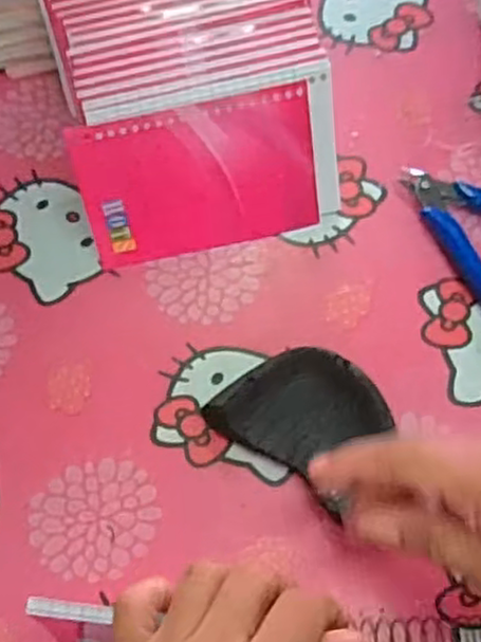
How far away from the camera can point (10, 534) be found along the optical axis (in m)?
0.375

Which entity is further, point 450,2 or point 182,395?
point 450,2

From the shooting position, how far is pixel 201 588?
0.267m

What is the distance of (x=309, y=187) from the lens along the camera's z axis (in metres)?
0.440

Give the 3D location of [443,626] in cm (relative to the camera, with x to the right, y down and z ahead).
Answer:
(10.0, 14.9, 34.7)

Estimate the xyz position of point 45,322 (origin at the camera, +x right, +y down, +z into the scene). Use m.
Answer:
(-0.111, 0.002, 0.429)

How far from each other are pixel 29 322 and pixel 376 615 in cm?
24.9

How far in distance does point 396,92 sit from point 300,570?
0.304m

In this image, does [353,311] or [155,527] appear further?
[353,311]

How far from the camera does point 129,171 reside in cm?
41.5

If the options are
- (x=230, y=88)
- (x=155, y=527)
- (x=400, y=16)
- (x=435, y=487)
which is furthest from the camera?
(x=400, y=16)

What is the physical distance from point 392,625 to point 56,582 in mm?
170

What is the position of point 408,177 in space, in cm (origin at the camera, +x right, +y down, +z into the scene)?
(10.0, -8.3, 45.5)

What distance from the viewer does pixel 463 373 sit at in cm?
40.5

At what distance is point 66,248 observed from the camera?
44.8 cm

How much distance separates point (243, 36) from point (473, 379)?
0.728 ft

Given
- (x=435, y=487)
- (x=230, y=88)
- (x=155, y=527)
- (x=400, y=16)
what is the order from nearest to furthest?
(x=435, y=487) → (x=155, y=527) → (x=230, y=88) → (x=400, y=16)

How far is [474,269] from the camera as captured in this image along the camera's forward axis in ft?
1.379

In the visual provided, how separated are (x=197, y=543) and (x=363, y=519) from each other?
0.363 feet

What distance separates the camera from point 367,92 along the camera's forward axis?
0.490m

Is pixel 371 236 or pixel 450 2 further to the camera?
pixel 450 2

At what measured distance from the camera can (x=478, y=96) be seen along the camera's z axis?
0.486 metres

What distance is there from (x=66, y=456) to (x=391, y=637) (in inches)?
7.52
